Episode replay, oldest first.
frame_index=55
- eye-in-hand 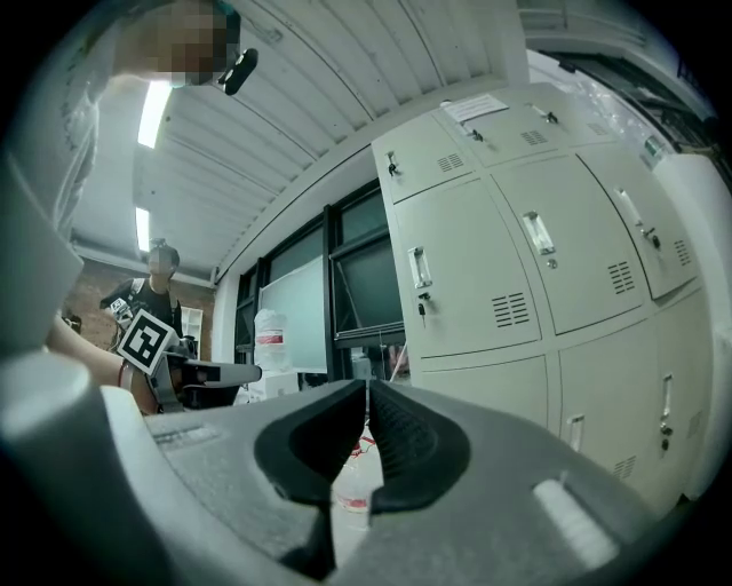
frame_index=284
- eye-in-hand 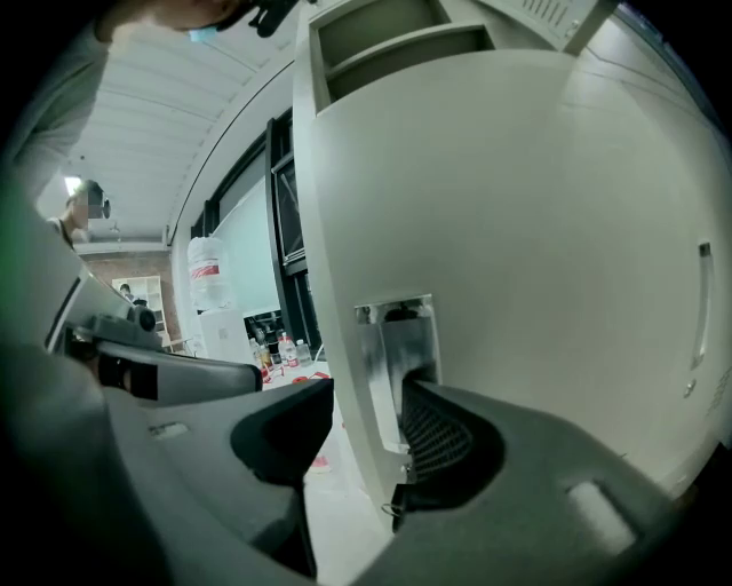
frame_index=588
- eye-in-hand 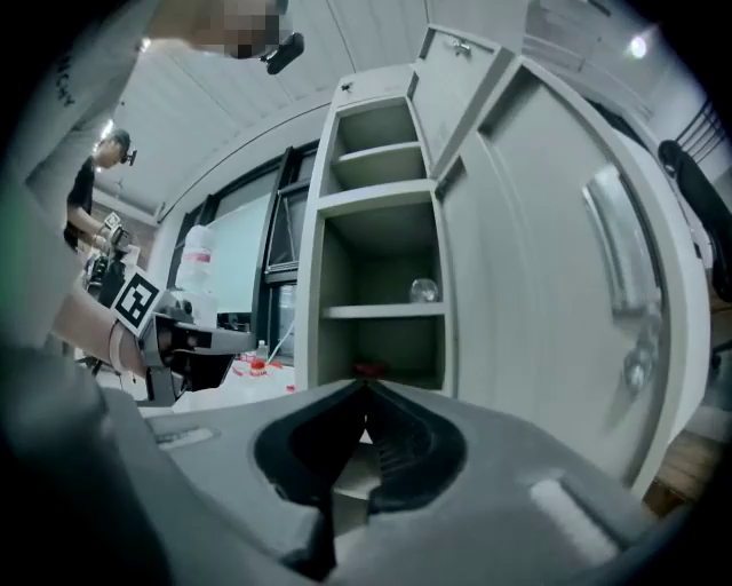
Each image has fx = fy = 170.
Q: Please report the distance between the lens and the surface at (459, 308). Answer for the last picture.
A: 25 centimeters
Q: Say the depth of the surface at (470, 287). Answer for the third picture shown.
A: 22 centimeters
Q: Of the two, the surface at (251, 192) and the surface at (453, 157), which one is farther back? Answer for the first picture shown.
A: the surface at (251, 192)
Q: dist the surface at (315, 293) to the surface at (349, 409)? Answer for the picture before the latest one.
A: 10 centimeters
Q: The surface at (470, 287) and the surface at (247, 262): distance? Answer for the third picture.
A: 186 centimeters
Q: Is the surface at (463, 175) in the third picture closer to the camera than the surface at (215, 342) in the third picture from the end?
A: yes
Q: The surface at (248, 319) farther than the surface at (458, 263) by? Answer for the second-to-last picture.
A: 156 centimeters
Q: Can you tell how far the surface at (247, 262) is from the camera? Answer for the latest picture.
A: 150 centimeters
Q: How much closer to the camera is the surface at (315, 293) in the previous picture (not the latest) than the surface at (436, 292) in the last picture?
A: 24 centimeters
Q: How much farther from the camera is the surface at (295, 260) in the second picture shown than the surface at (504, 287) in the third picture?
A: 97 centimeters
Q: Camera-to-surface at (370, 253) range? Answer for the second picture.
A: 11 centimeters
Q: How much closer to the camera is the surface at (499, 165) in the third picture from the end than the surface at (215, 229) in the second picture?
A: 155 centimeters
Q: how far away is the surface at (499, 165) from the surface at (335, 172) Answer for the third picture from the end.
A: 165 centimeters
